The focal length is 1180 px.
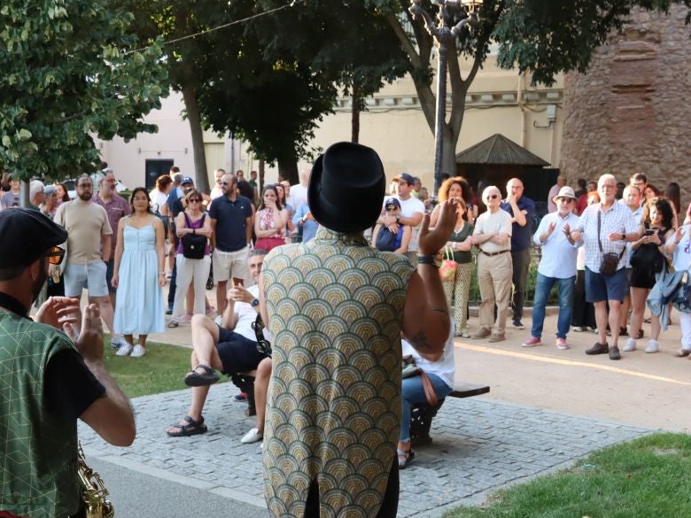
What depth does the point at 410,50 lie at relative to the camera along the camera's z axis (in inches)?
986

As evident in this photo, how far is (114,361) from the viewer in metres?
12.3

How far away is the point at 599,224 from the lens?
13.3 m

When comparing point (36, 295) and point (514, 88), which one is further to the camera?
point (514, 88)

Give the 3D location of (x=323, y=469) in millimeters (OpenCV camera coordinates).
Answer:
(-72, 691, 3831)

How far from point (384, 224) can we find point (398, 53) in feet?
43.5

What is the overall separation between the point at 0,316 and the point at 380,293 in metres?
1.25

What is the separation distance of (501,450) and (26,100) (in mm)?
6826

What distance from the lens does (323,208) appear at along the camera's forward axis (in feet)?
12.9

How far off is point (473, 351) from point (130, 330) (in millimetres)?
3789

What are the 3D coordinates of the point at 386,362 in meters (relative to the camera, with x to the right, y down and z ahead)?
(0.13, 0.34, 3.91)

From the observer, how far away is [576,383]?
11249 mm

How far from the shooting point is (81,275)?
12487mm

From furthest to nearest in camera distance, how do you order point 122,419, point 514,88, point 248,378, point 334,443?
1. point 514,88
2. point 248,378
3. point 334,443
4. point 122,419

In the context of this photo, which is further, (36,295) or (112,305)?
(112,305)

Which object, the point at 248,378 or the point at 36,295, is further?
the point at 248,378

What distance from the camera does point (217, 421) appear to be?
30.8ft

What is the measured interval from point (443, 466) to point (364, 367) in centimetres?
442

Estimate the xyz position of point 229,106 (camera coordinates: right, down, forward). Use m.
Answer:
(-3.12, -4.07, 31.68)

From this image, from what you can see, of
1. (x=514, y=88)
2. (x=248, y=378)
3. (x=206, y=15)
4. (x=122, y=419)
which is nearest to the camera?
(x=122, y=419)

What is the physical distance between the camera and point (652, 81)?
104 ft

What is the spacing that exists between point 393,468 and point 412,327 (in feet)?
1.59

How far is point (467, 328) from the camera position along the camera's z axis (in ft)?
47.2
